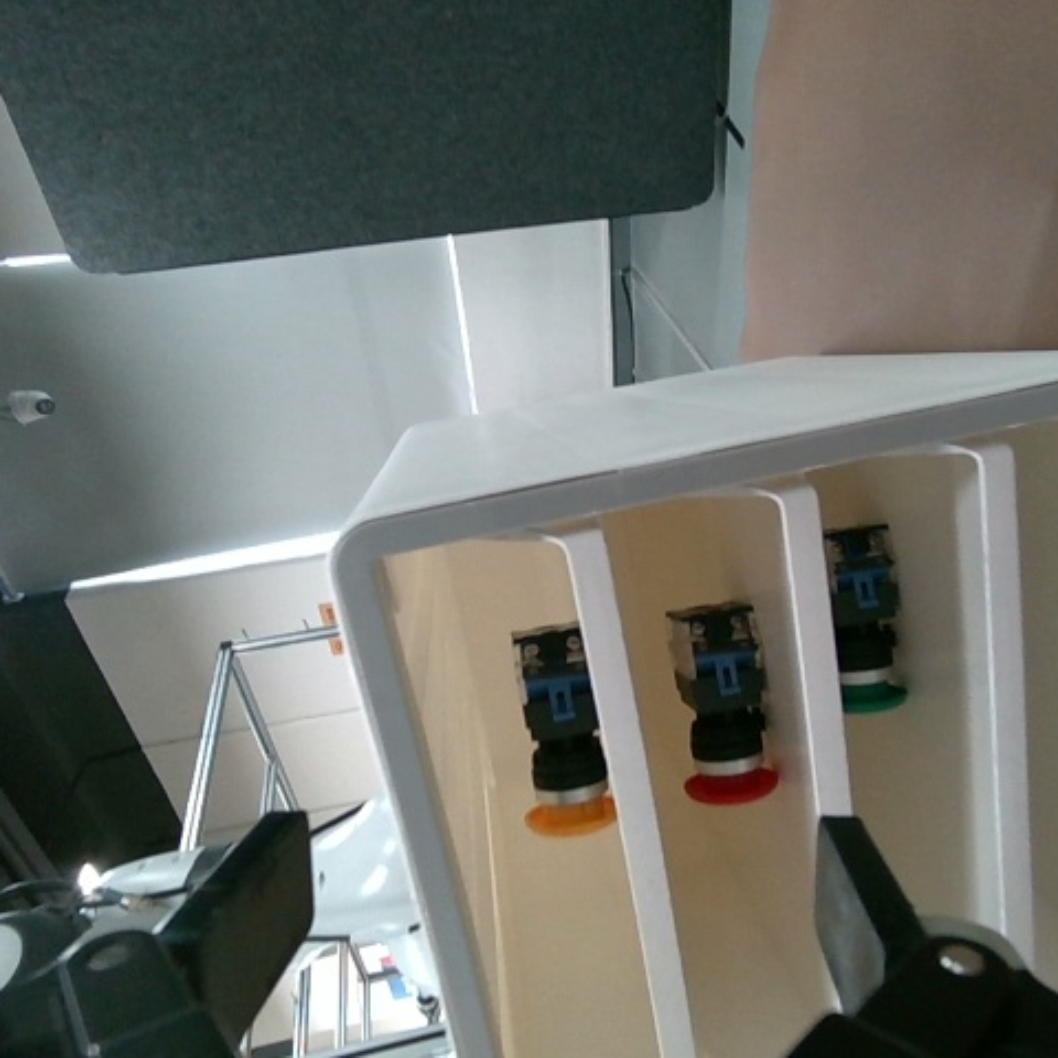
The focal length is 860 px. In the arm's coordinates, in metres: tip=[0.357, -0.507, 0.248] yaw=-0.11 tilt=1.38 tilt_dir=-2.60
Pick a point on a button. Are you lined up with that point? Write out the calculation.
Button: at (569, 752)
Spot straight below the gripper: right of the image
Offset right in the image ≈ -0.108 m
Offset up in the image ≈ -0.121 m
Image right, in the arm's axes = (cos(yaw), sin(yaw)) = (cos(-0.11), sin(-0.11)) = (0.994, -0.110)
Image up, in the arm's axes = (-sin(yaw), cos(yaw)) = (0.110, 0.994)
Move = offset right × image right + offset up × image up = -0.108 × (0.994, -0.110) + (-0.121) × (0.110, 0.994) = (-0.121, -0.108) m
Target = tip + move = (0.357, -0.507) + (-0.121, -0.108) = (0.236, -0.615) m
Length of the move = √((-0.121)² + (-0.108)²) = 0.162 m
Lined up (within 0.02 m)? 0.162 ≥ 0.02, so no
